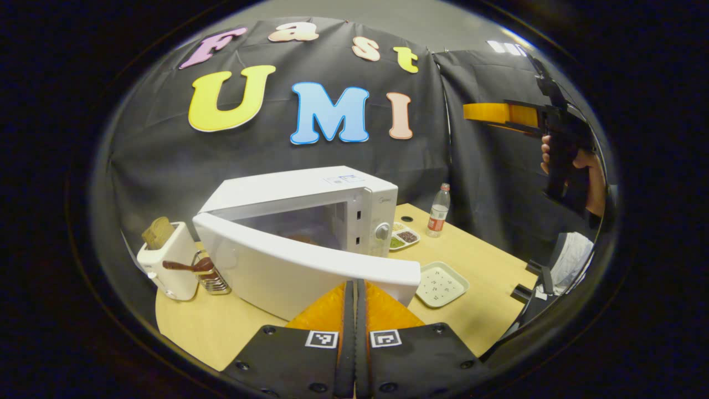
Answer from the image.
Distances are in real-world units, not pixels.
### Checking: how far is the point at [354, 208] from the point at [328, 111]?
Around 51.3cm.

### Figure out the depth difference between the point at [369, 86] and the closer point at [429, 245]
Around 10.1cm.

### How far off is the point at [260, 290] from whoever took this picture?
Around 21.6cm.

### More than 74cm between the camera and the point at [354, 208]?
No.

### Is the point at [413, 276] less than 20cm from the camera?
Yes.

